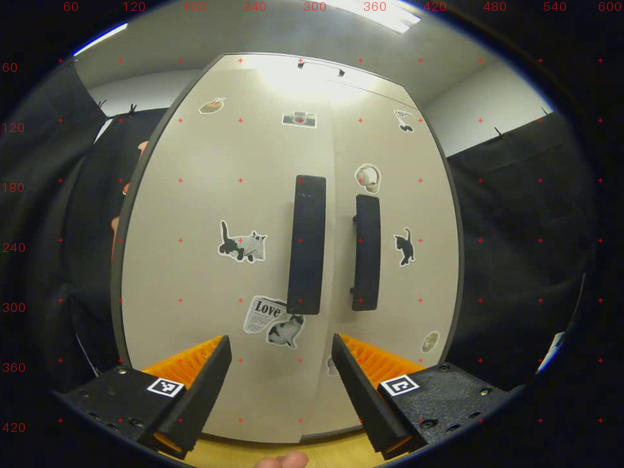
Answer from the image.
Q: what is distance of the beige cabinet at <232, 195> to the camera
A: around 24.1cm
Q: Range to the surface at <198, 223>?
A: around 22.2cm
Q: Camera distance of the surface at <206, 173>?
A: around 23.9cm
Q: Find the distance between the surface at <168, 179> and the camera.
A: around 22.2cm
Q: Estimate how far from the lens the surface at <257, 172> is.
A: around 25.7cm
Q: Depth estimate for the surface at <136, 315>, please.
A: around 16.8cm
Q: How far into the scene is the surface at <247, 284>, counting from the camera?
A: around 22.3cm
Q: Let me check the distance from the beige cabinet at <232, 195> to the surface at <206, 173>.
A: around 5.4cm
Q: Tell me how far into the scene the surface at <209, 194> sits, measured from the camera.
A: around 23.4cm
